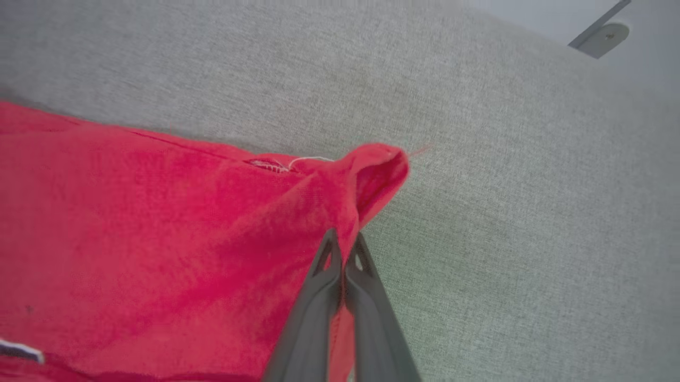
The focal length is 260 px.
the surface at [454, 324] distance to camera = 143 mm
distance from the surface at [233, 364] to the surface at [312, 27] = 202 mm
the surface at [409, 274] depth estimate = 145 mm
depth offset the surface at [498, 31] relative to the surface at [233, 364] = 83 mm
closest to lens, the surface at [63, 272] or the surface at [139, 124] = the surface at [63, 272]
